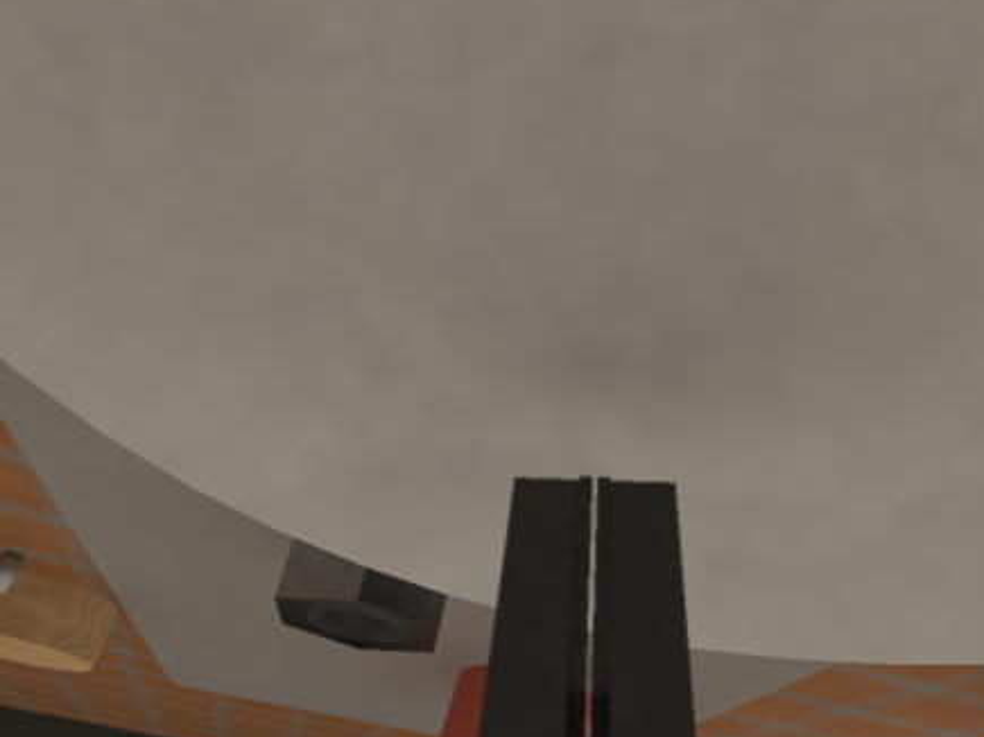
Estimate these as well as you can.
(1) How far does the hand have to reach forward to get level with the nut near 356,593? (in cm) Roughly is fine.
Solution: 3 cm
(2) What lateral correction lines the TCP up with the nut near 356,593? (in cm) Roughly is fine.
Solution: 5 cm to the left
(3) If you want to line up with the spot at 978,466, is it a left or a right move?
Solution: right
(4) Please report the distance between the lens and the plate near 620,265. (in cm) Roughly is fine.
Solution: 11 cm
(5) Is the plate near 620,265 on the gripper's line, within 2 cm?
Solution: nope
